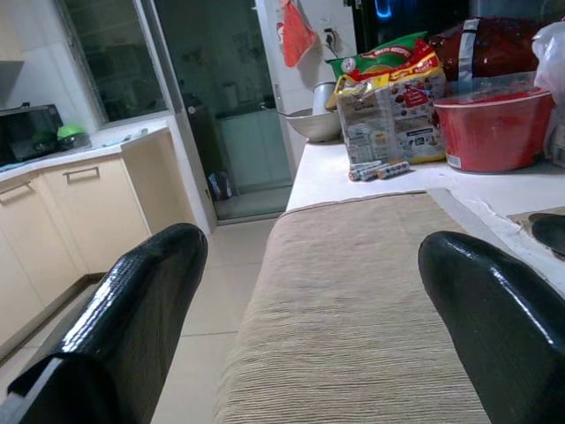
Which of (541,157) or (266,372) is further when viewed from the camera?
(541,157)

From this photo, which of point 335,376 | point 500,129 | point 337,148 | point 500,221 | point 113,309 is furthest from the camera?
point 337,148

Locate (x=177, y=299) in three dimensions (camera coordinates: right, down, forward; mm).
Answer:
(-26, 21, 84)

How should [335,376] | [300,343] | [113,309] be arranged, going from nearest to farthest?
[113,309]
[335,376]
[300,343]

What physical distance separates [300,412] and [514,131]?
0.374 metres

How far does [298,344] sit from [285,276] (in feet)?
0.260

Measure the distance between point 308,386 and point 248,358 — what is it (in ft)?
0.148

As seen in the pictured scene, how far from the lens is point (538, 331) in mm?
61

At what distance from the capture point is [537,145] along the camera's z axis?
0.396 metres

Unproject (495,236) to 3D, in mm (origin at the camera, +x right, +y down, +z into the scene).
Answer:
(168, 21, 285)

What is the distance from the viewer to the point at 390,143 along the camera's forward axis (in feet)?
1.660

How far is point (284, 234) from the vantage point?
366 millimetres

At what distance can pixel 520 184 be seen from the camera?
1.228 feet

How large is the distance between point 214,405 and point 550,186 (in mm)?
368

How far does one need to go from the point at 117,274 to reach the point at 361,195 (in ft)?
1.271

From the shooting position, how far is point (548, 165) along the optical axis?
406 millimetres

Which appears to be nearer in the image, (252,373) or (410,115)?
(252,373)

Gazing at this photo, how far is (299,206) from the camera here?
1.433ft

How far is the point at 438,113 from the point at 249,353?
376mm

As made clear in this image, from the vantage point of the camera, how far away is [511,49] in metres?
0.457

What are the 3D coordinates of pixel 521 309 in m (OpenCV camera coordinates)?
(0.043, 0.018, 0.064)

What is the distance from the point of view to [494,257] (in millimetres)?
76

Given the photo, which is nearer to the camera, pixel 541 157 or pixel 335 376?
pixel 335 376
